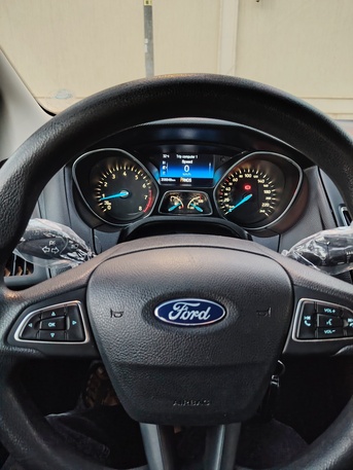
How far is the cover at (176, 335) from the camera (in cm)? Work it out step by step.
Endpoints: (87, 312), (292, 312)
True size ≈ 17.4 cm
Apparent size = 292 − 87 = 205 px
Focal length ≈ 330 px
Distance = focal length × true size ÷ apparent size = 330 × 17.4 ÷ 205 = 28.0 cm
